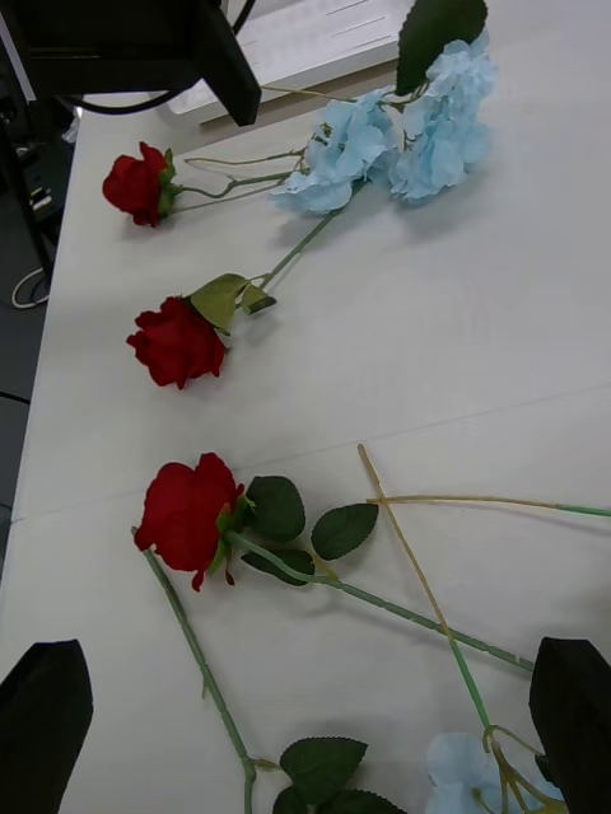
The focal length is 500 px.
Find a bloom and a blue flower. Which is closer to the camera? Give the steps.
Bloom: pixel (181, 513), depth ≈ 33.7 cm
Blue flower: pixel (349, 143), depth ≈ 47.9 cm
Compare the depths: 33.7 < 47.9
Closer to the camera: bloom
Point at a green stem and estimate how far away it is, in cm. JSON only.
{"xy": [234, 538], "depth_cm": 35.1}
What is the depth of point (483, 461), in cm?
36.3
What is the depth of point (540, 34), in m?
0.565
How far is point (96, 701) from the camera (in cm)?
36.0
